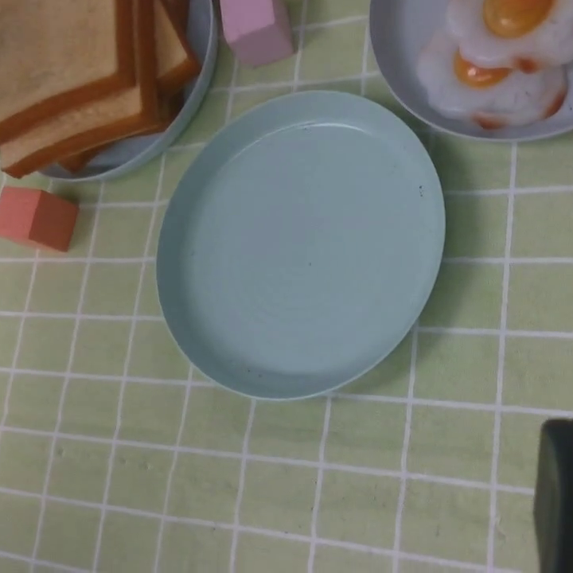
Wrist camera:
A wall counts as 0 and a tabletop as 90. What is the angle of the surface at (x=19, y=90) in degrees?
88
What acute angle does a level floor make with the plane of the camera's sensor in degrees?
31
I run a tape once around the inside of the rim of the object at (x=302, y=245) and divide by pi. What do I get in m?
0.17
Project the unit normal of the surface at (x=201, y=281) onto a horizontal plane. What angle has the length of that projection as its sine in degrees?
6
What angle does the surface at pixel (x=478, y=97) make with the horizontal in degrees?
2
